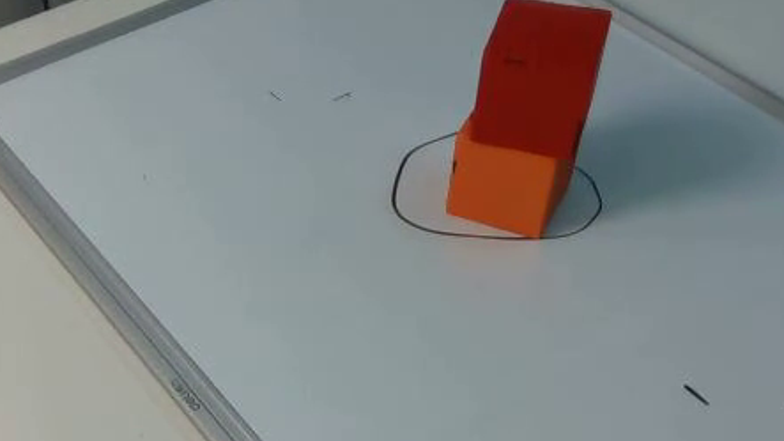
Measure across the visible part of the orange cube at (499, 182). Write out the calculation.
Real size ≈ 5.5 cm
Edge pixels: (453, 163), (556, 206)
Size in pixels = √((556 − 453)² + (206 − 163)²) = 112 px
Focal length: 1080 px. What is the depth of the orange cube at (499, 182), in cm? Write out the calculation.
Distance from the camera = focal length × real size ÷ size in pixels = 1080 × 5.5 ÷ 112 = 53.0 cm
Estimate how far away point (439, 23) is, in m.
0.684
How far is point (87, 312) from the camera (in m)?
0.542
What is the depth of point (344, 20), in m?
0.692
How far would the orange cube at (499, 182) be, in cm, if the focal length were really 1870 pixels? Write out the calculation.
Distance from the camera = focal length × real size ÷ size in pixels = 1870 × 5.5 ÷ 112 = 91.8 cm
